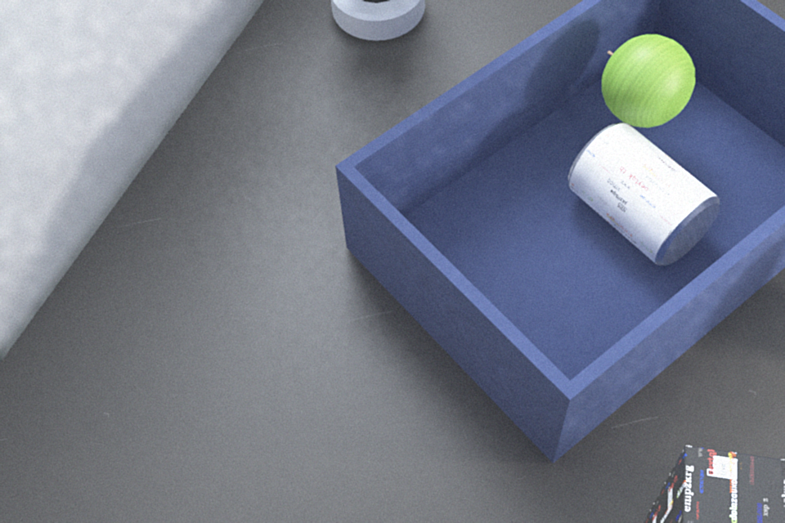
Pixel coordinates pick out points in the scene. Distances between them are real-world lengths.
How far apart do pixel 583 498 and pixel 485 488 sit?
0.074 m

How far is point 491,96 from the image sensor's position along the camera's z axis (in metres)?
0.886

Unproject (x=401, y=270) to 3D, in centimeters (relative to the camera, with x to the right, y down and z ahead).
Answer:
(0.7, 0.7, 83.4)

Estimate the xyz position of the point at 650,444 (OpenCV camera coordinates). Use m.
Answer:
(0.201, 0.142, 0.813)

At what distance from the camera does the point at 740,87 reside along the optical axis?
95.5cm

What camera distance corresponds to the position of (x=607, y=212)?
87.8cm

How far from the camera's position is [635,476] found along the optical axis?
0.801 metres

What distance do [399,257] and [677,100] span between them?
0.876ft

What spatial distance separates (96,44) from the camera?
853 millimetres

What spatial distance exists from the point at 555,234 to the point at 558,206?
30mm

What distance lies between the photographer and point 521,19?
1.053 meters

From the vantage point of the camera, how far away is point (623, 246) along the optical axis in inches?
35.63

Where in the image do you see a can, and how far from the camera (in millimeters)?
(643,193), 851 millimeters

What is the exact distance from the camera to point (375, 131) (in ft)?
3.232

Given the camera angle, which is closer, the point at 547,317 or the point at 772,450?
the point at 772,450

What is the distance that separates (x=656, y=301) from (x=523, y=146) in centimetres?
19.3

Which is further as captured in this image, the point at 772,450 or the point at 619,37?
the point at 619,37

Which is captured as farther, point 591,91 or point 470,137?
point 591,91
